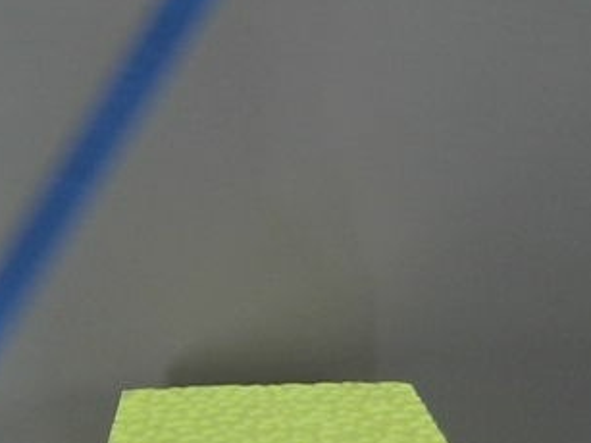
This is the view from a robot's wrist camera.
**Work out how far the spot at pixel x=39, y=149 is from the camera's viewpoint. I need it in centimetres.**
About 18.7 cm.

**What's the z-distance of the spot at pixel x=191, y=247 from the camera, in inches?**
Maybe 7.7 in.

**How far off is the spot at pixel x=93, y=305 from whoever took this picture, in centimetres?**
Estimated at 19.4 cm.

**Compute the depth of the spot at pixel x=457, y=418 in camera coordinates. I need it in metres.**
About 0.212 m from the camera.

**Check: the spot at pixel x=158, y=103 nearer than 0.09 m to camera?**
no

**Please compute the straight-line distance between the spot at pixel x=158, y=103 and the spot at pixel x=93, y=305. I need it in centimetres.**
About 4.6 cm, straight-line.

